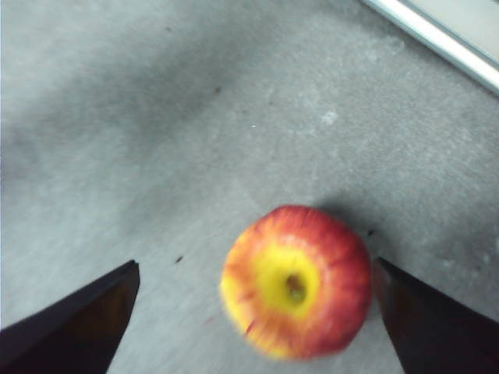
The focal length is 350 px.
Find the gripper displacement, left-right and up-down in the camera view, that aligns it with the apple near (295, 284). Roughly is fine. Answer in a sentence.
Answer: Move 0.02m right and 0.02m down to align with the apple near (295, 284).
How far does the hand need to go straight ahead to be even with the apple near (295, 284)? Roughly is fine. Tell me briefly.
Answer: 0.02m along the approach axis.
